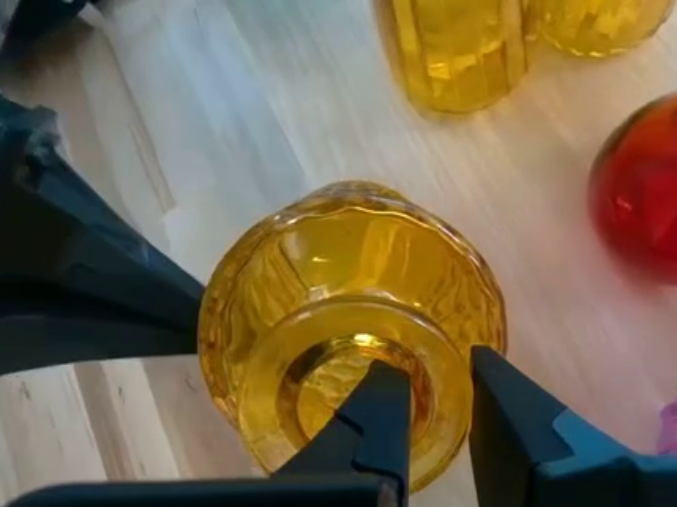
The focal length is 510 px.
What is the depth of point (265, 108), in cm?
30.7
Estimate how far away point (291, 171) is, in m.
0.296
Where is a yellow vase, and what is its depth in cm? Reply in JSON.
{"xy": [594, 29], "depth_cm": 20.4}
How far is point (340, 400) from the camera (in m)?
0.104
